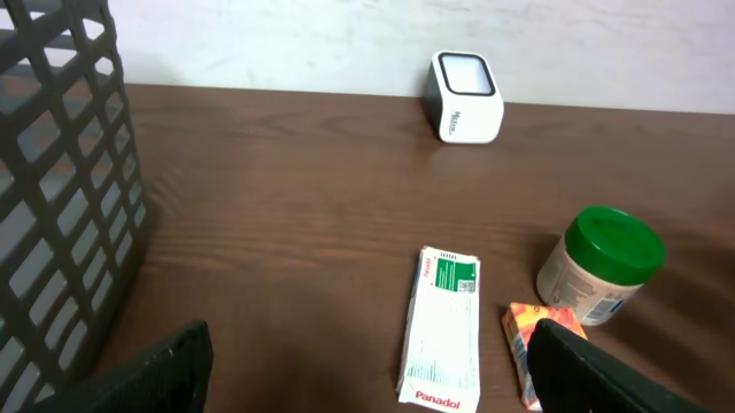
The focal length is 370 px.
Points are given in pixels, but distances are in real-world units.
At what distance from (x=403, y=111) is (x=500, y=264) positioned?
307mm

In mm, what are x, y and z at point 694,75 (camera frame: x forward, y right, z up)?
(663, 582, 238)

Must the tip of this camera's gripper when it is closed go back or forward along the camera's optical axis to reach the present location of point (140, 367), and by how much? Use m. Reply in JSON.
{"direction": "back", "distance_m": 0.026}

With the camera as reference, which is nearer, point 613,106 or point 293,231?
point 293,231

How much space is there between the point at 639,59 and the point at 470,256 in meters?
0.539

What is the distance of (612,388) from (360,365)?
233 millimetres

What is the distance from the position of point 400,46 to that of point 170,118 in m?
0.346

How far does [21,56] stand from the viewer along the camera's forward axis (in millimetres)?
147

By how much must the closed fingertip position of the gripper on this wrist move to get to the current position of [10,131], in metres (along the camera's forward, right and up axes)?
(0.048, -0.139, 0.063)

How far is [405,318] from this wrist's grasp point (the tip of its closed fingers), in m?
0.222

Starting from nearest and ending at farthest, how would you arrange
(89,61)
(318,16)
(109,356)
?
(89,61), (109,356), (318,16)

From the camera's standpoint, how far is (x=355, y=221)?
38.7cm

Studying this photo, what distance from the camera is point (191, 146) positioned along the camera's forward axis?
45.4 centimetres

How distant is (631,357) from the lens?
0.302m

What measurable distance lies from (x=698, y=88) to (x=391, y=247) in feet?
2.344

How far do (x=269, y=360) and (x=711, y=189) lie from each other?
2.017 feet

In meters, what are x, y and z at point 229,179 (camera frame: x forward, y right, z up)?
(0.414, -0.157, 0.031)

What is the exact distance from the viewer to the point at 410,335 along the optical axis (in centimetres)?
27.1

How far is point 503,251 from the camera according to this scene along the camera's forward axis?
0.377 m

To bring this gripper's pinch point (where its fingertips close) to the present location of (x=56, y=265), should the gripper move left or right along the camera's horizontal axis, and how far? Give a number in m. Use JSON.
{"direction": "left", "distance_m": 0.154}

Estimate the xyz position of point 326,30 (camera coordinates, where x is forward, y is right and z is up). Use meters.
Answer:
(0.543, -0.064, 0.259)

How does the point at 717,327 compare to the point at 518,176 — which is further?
the point at 518,176

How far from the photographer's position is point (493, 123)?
0.509m

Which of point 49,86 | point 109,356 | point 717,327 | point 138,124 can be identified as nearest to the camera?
point 49,86

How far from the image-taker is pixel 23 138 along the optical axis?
162 millimetres

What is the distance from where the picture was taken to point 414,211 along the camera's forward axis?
408 millimetres

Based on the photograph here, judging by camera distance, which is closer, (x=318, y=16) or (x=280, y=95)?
(x=318, y=16)
